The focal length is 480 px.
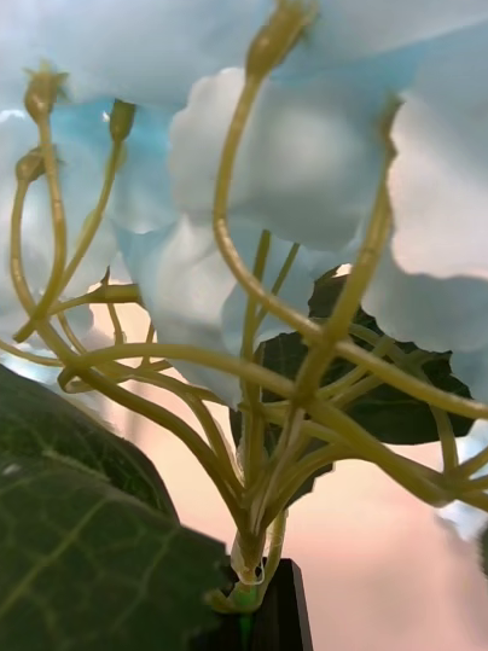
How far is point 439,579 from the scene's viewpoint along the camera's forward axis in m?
0.382

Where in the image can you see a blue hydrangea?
(323, 129)

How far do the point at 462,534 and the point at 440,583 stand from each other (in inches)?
1.75

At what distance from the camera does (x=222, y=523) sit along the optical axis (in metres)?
0.381

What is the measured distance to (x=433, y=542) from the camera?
0.389 metres

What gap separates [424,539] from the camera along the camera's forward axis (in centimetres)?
39.0

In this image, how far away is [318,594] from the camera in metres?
0.371

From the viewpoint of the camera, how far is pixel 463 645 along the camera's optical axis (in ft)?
1.210

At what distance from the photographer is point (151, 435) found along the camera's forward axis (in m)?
0.396

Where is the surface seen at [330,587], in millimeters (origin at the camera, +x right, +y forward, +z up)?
(69, 373, -211)

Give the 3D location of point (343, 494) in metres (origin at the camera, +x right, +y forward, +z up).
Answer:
(0.084, 0.395, -0.143)

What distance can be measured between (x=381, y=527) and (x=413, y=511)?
32 millimetres

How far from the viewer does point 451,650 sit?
1.205ft
